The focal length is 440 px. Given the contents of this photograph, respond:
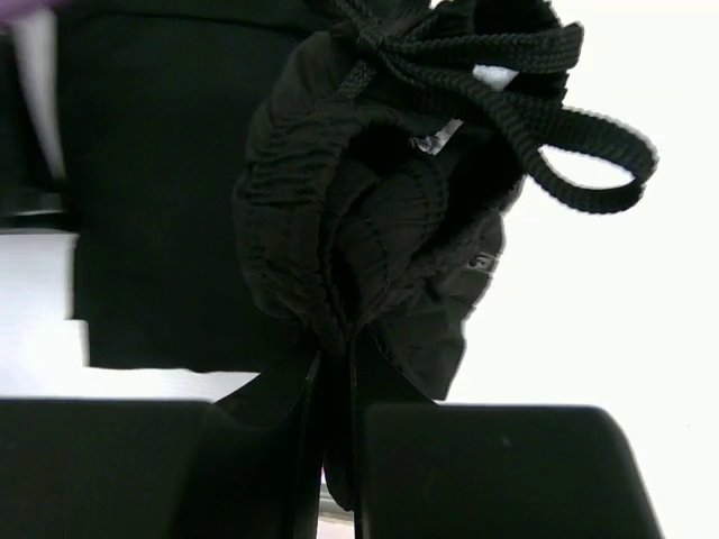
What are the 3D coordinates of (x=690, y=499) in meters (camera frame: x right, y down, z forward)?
(0.335, 0.226, 0.450)

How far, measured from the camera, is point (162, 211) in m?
0.281

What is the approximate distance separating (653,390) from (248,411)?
448 millimetres

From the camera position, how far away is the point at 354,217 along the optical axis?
0.389 feet

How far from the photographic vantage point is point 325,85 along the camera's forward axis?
0.403 ft

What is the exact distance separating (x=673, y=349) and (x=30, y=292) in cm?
52.0

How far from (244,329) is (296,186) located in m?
0.201

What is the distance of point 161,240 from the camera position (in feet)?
0.933

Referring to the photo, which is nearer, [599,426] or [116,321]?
[599,426]

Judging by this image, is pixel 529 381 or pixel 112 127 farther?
pixel 529 381

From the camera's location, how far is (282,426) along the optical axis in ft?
0.203

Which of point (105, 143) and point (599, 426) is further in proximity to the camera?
point (105, 143)

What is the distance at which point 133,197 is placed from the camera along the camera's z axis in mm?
280

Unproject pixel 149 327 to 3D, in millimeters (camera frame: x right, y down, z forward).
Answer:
(-144, 34, 300)

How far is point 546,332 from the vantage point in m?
0.373

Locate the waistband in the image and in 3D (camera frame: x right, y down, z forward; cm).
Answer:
(285, 213), at (-1.9, -1.6, 11.0)

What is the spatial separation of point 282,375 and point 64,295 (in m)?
0.279

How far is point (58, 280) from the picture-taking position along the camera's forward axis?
0.977ft

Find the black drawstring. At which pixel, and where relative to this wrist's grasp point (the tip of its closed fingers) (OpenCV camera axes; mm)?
(528, 124), offset (48, -54, -41)
